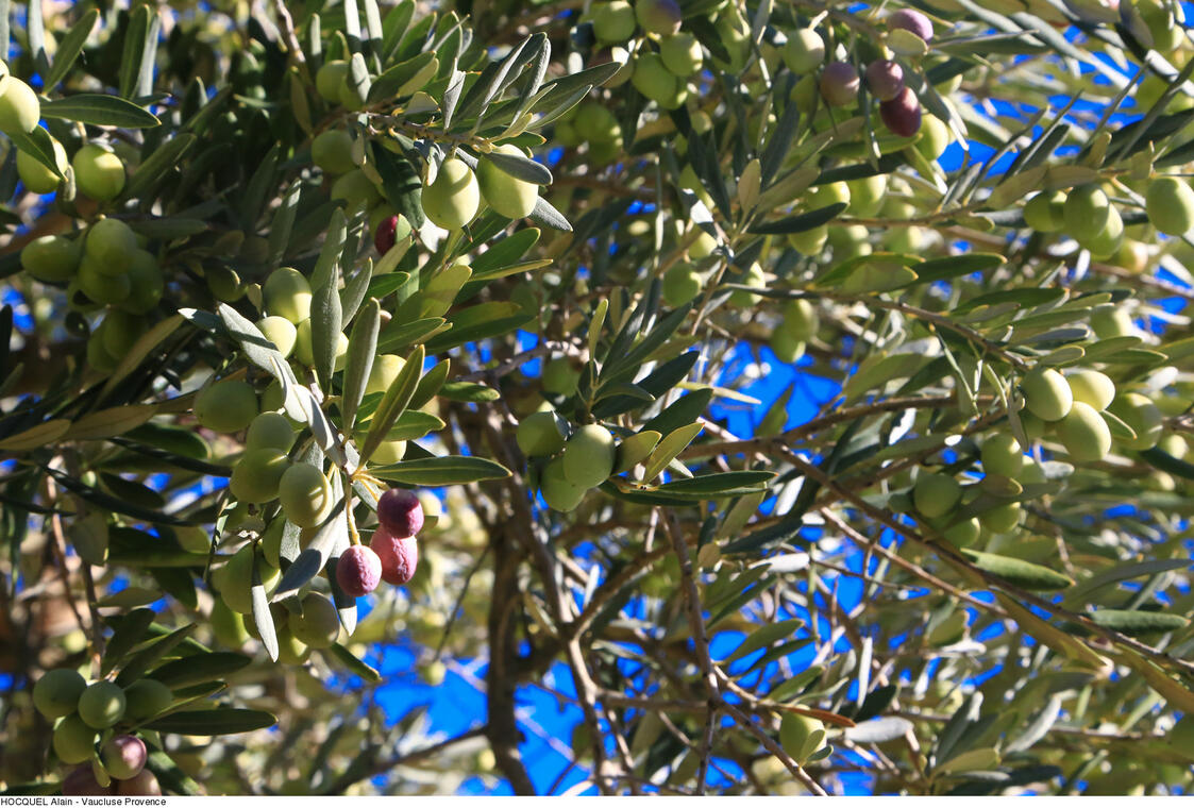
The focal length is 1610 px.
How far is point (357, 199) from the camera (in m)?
0.564
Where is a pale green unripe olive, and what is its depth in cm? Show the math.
Pixel: (505, 186)
Edges: (484, 156), (524, 216)
Apparent size = sqrt((524 - 484)**2 + (216 - 156)**2) = 72 px
Actual size ~ 2.2 cm
Distance = focal length * actual size / apparent size = 1610 * 2.2 / 72 = 49.2 cm
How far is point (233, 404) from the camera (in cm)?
47.7
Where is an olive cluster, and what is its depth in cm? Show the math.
Pixel: (100, 730)
Edges: (59, 669), (145, 795)
Apparent size = sqrt((145 - 59)**2 + (795 - 669)**2) = 153 px
Actual size ~ 5.1 cm
Distance = focal length * actual size / apparent size = 1610 * 5.1 / 153 = 53.7 cm
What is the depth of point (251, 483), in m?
0.447
